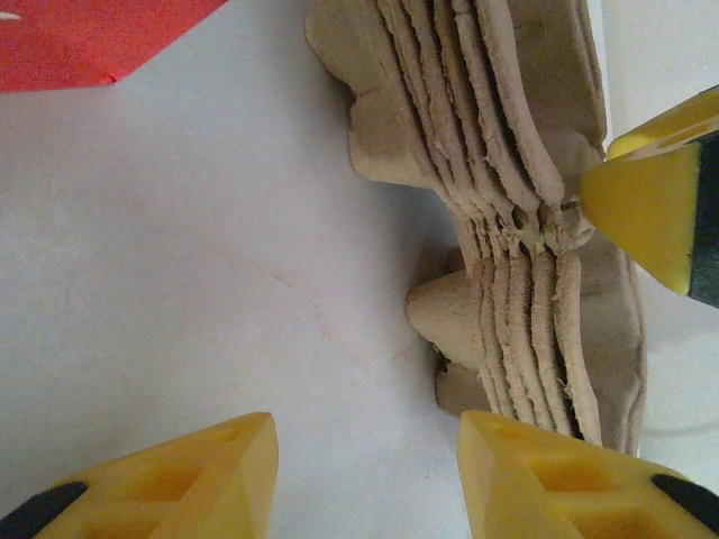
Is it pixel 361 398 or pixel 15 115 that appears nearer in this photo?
pixel 15 115

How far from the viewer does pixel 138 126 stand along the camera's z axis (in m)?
0.103

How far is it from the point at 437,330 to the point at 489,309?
3.7 centimetres

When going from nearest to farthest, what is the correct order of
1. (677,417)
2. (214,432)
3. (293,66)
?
(214,432) < (293,66) < (677,417)

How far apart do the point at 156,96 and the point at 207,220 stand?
0.032 meters

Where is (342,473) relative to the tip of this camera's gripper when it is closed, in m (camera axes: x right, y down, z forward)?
(-0.008, 0.033, 0.053)

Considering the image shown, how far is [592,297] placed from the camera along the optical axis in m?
0.195

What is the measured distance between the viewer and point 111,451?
0.094m

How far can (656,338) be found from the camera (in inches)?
21.62

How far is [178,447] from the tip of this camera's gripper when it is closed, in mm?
38

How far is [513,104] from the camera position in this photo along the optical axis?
0.327ft

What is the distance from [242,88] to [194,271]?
55mm

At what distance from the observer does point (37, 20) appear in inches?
2.51

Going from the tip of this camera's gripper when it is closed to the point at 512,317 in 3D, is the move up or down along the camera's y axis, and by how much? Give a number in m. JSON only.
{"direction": "up", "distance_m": 0.021}

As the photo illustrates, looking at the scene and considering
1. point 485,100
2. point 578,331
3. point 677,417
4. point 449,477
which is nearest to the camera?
point 485,100

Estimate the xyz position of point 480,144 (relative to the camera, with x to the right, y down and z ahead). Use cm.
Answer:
(3.0, -3.1, 10.8)

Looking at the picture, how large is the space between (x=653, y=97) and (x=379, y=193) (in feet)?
1.807

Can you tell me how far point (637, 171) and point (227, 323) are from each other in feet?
0.359

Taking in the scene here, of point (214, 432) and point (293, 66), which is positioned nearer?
point (214, 432)

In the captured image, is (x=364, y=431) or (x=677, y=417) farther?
(x=677, y=417)

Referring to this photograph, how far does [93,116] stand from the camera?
96 mm

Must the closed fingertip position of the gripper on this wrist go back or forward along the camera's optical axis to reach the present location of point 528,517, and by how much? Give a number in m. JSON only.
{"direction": "back", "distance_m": 0.037}

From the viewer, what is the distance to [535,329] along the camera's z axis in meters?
0.124

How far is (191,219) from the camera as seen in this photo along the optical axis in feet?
0.366

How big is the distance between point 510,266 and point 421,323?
0.051 metres

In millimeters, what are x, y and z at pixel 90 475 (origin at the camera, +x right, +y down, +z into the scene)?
(-41, 31, 66)

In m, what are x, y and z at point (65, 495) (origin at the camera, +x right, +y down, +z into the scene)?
(-0.041, 0.031, 0.061)
